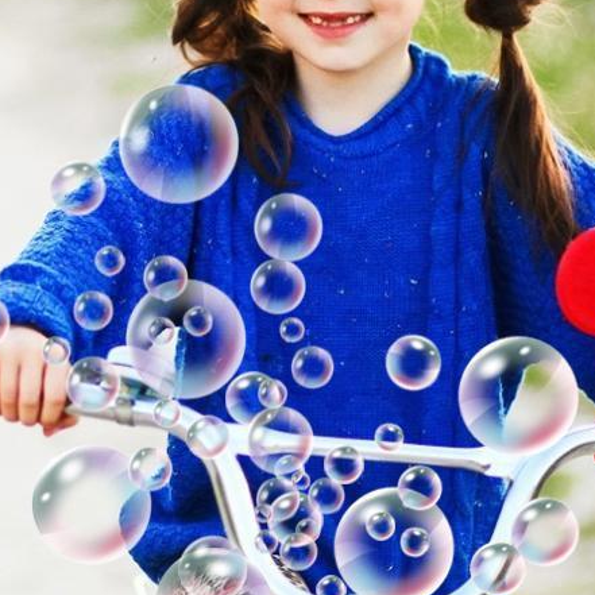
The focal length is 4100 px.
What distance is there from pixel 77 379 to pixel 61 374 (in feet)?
0.22

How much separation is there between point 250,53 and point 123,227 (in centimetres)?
39

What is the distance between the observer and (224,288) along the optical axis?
544 centimetres

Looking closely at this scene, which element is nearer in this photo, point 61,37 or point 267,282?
point 267,282

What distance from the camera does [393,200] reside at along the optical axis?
542 cm

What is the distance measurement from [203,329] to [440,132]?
79 centimetres

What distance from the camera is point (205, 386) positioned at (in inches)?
189

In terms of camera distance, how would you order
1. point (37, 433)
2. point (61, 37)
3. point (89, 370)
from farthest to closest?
point (61, 37) → point (37, 433) → point (89, 370)

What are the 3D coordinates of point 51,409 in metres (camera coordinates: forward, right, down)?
(4.42, -0.26, 0.12)

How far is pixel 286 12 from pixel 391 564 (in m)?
0.96

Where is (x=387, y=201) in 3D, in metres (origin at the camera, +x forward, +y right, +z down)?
(5.42, 0.12, -0.13)

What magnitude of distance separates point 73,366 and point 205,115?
69cm

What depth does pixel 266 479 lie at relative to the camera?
5.21 meters

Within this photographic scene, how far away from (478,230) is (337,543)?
1041 millimetres

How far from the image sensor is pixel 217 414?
544 cm

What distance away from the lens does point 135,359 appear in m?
4.61

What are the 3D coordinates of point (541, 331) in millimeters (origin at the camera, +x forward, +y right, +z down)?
(5536, 330, 46)

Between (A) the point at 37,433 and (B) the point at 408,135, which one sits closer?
(B) the point at 408,135

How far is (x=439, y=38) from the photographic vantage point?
19.9ft

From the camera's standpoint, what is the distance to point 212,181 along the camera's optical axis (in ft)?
16.6

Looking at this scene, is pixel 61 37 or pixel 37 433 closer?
pixel 37 433

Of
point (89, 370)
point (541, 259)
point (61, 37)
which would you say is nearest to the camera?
point (89, 370)

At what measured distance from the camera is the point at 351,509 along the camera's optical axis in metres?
4.48
